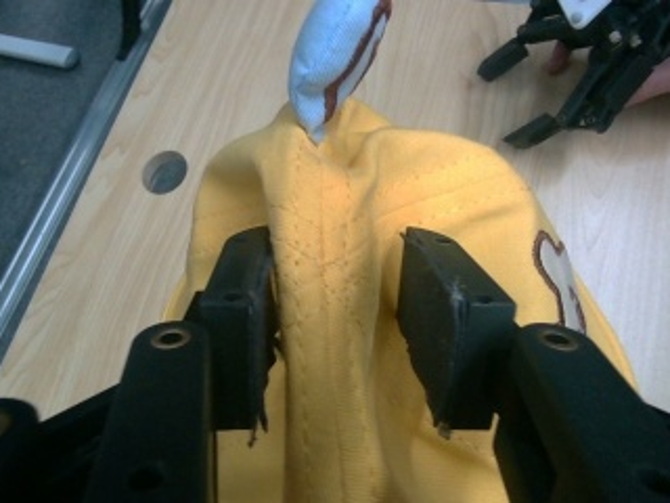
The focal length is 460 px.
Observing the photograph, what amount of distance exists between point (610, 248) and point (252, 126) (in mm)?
335

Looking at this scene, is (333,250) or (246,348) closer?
(246,348)

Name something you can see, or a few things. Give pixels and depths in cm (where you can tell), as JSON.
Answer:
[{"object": "hat", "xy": [354, 275], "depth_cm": 9.7}, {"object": "blue ear", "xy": [333, 51]}]

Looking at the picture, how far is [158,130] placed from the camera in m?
0.47

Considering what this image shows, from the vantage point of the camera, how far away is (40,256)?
3.745 feet

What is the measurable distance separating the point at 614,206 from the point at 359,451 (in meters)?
0.38

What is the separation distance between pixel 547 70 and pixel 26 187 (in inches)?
52.48

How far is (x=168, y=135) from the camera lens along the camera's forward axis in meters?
0.47

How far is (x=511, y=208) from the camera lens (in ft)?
0.45

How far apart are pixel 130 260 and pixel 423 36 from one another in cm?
36.6

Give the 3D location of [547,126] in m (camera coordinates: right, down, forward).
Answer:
(0.166, -0.098, 0.373)

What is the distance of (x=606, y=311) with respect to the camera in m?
0.36

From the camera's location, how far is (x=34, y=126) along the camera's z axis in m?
1.29

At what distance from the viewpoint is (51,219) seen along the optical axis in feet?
3.85

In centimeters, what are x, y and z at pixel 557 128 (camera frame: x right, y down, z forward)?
(17.5, -9.7, 37.5)

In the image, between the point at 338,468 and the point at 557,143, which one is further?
the point at 557,143

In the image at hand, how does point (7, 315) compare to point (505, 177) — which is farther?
point (7, 315)

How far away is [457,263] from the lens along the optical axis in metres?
0.09
